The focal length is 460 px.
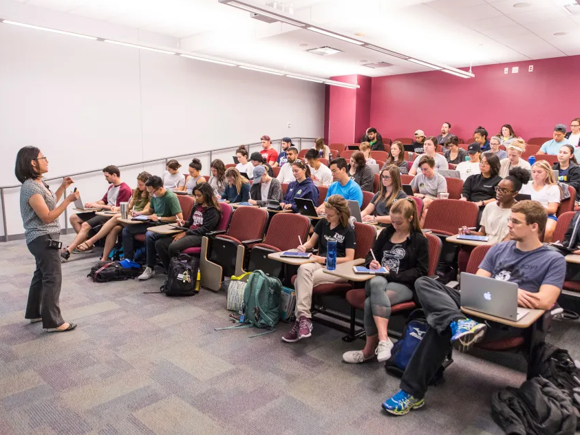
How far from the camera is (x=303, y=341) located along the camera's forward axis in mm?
3579

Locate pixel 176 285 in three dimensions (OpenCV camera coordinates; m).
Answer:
(-1.12, 0.67, 4.61)

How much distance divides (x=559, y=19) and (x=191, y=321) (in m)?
6.67

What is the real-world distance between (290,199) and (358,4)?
121 inches

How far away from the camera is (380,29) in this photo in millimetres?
7269

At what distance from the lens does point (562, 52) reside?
889 centimetres

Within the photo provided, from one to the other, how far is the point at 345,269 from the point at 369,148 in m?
5.87

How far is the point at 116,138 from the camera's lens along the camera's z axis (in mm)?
8568

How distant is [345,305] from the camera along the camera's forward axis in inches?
159

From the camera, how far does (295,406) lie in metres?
2.68

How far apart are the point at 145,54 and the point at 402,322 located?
7474 mm

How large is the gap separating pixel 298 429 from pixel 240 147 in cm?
646

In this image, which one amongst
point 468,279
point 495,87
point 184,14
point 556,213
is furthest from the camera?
point 495,87

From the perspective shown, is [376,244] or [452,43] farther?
[452,43]

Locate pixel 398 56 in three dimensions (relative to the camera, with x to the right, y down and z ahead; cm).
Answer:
(204, -302, 852)

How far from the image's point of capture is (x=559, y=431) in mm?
2235

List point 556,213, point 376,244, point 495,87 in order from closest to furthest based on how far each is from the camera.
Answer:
point 376,244 < point 556,213 < point 495,87

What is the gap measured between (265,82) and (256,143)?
1.56 metres

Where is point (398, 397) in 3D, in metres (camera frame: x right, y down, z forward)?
(0.62, 1.02, 2.59)

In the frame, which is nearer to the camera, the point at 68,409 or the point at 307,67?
the point at 68,409

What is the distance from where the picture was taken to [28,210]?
11.7 feet

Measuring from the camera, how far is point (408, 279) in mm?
3138

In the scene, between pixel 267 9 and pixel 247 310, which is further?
pixel 267 9
